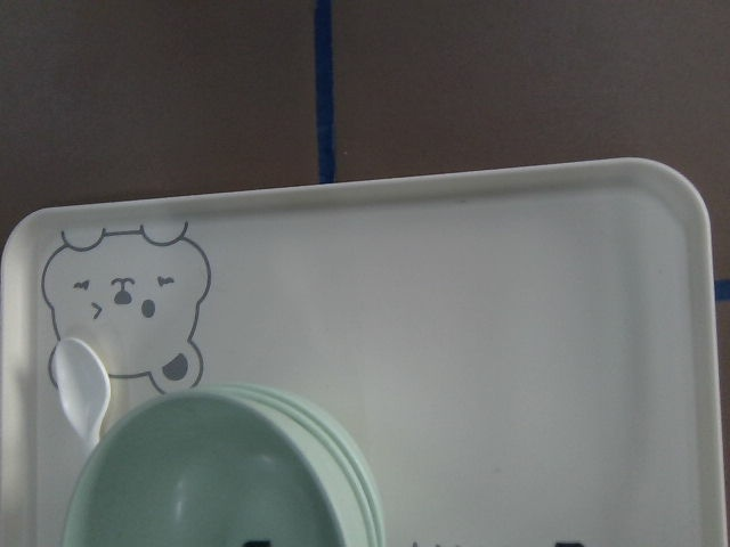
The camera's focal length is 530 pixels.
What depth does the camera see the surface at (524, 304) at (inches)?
10.2

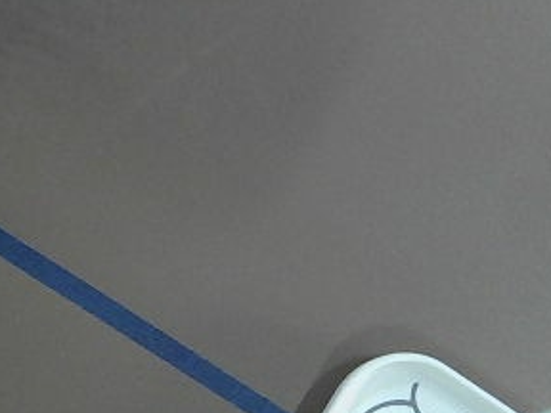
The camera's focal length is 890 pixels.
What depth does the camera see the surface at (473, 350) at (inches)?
15.9

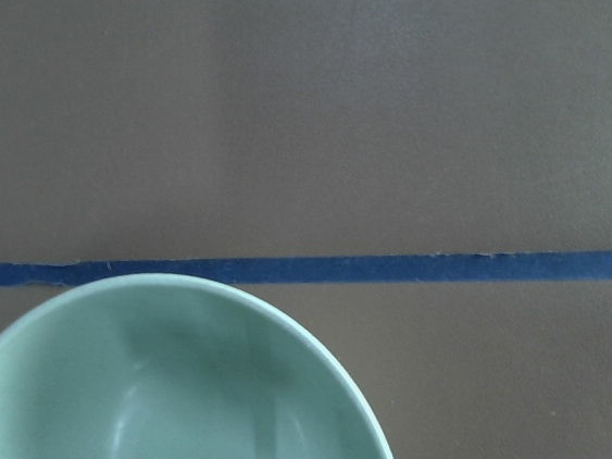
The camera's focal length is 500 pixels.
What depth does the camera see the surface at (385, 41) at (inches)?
7.7

